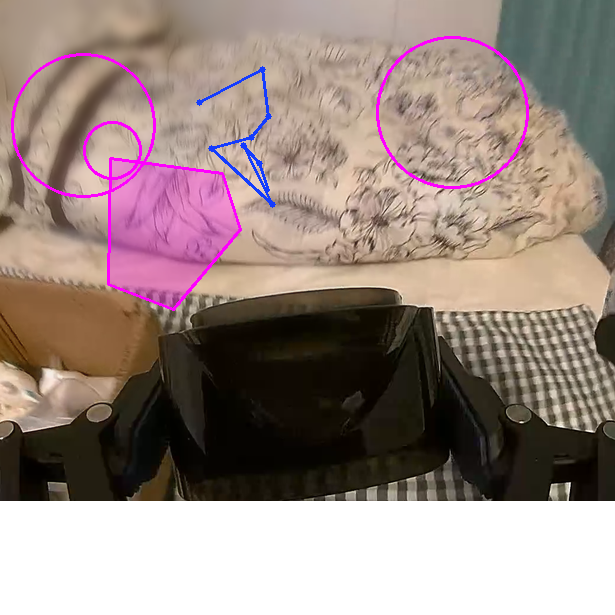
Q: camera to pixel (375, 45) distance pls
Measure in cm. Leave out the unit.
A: 64.7
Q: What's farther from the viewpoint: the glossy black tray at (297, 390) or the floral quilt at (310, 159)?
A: floral quilt
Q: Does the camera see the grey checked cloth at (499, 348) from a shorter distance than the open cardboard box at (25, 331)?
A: No.
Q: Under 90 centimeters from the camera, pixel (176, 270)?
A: Yes.
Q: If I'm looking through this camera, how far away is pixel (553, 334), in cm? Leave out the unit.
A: 39.3
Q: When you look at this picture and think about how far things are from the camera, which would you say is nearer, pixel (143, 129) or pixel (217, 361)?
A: pixel (217, 361)
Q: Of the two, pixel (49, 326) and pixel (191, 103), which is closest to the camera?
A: pixel (49, 326)
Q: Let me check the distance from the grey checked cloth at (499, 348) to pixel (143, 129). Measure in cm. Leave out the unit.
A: 53.7
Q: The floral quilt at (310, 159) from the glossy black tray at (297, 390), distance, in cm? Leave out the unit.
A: 42.7
